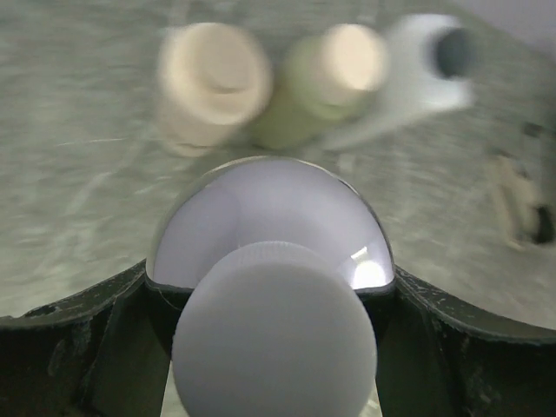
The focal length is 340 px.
**Tell me the distance between the white-capped bottle at x=273, y=343 and pixel x=531, y=261. In centimetres, please. No need to be exact. Leave out the unit.**
63

**Does pixel x=248, y=62 lie beyond 38 cm of the camera? (yes/no)**
No.

**does the cream bottle at x=213, y=82 sit further than 39 cm away from the lens
(yes/no)**
No.

